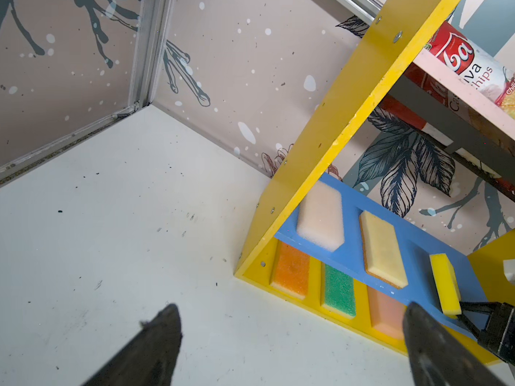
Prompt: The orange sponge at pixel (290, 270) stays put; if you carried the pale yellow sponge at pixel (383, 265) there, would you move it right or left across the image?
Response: Left.

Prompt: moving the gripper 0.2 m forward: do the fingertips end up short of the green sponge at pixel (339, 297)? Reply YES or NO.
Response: YES.

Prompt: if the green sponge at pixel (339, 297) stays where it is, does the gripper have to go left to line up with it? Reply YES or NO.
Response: NO.

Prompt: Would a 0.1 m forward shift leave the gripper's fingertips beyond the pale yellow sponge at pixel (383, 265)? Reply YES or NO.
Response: NO.

